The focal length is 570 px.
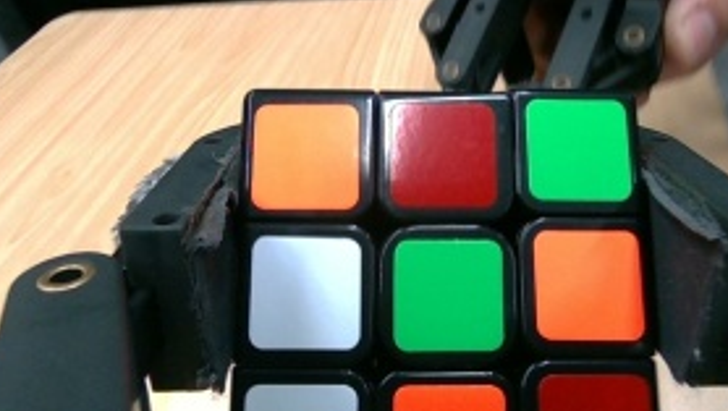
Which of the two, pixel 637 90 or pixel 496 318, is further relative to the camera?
pixel 637 90

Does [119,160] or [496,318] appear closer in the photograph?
[496,318]

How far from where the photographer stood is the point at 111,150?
1.352ft

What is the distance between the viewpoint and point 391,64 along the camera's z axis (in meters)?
0.424

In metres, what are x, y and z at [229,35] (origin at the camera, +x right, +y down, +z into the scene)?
(-0.119, -0.152, 0.505)

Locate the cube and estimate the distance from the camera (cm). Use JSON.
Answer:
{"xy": [446, 297], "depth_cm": 8.2}

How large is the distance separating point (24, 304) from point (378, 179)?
0.047 metres

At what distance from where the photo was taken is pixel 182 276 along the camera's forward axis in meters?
0.073

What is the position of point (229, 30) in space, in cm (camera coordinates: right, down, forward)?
(-12.1, -15.8, 51.1)

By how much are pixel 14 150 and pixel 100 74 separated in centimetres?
10.0

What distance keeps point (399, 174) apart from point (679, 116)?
309 millimetres

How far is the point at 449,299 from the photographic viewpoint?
8.2cm

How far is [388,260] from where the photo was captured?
0.083 metres

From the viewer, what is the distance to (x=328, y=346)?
81 mm

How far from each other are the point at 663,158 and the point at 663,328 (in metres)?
0.026

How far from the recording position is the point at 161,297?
0.074 meters

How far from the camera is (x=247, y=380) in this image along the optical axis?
0.265 ft

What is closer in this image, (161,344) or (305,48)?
(161,344)
